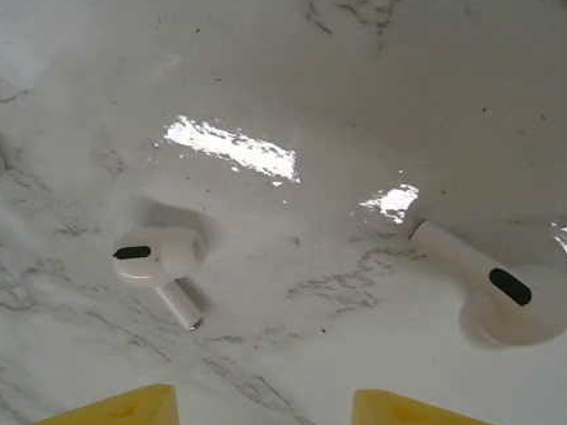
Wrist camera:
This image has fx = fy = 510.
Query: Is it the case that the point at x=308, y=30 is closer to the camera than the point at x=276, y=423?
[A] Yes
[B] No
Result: [A]
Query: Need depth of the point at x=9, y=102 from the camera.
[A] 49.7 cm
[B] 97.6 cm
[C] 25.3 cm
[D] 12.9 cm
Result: [D]
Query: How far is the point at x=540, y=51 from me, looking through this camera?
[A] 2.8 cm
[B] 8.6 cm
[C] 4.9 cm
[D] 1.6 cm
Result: [B]
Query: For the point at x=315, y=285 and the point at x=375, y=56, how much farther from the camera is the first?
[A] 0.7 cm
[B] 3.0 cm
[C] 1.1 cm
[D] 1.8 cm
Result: [B]
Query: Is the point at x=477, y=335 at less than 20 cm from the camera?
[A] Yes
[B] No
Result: [A]
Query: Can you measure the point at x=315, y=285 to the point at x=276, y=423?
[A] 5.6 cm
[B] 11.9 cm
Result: [A]
